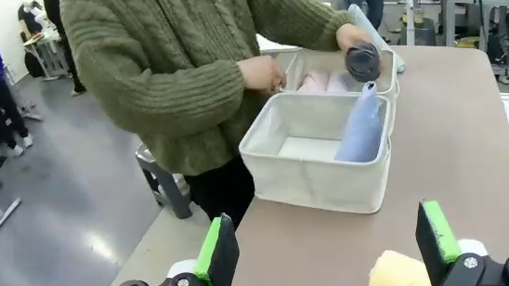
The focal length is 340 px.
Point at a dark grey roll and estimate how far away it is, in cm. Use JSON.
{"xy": [361, 62], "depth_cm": 83.2}
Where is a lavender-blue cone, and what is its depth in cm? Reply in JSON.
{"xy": [359, 126], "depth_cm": 66.3}
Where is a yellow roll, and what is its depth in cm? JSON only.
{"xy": [412, 282], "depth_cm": 44.5}
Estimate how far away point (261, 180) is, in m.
0.689
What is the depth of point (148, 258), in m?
1.656
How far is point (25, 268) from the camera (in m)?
1.634
